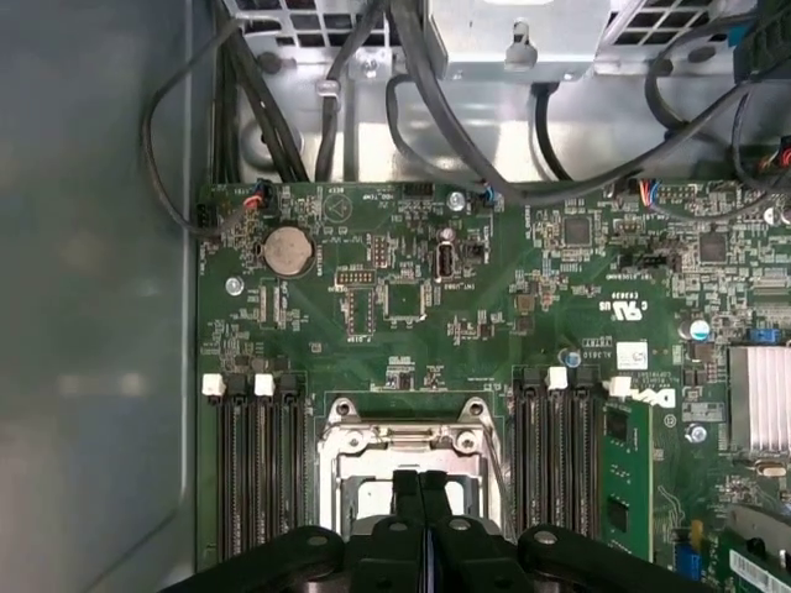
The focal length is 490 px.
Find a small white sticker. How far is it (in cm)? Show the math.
Pixel: (630, 352)
Endpoints: (617, 356), (648, 356)
Size in pixels = 648 − 617 = 31 px
Actual size ≈ 1.3 cm
Depth = focal length × actual size ÷ size in pixels = 490 × 1.3 ÷ 31 = 20.5 cm
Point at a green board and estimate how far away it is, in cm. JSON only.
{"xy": [591, 277], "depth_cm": 20.8}
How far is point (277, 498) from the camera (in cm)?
20.4
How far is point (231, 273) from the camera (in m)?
0.21
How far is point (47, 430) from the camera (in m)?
0.12
